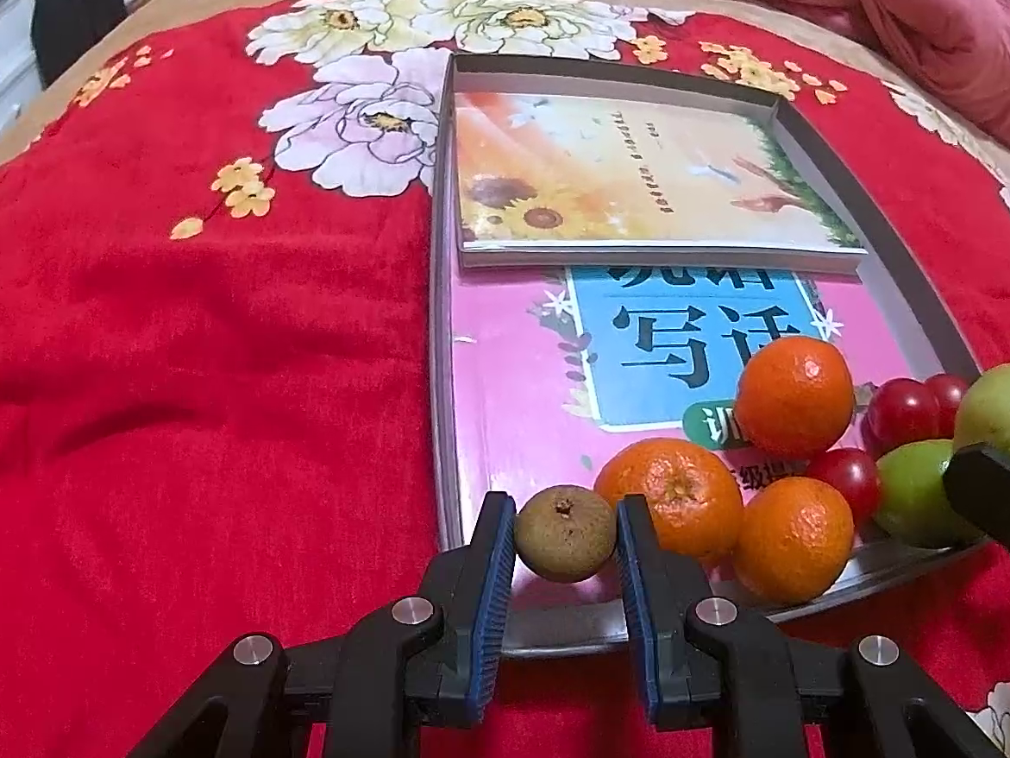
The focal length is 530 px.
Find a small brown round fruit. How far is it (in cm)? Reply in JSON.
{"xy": [564, 527], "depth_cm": 10.9}
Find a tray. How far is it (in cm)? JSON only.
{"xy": [885, 312], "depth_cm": 24.1}
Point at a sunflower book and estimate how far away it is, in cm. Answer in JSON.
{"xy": [560, 180], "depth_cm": 23.8}
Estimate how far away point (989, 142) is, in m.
0.49
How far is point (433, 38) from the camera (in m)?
0.32
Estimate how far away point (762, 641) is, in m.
0.07
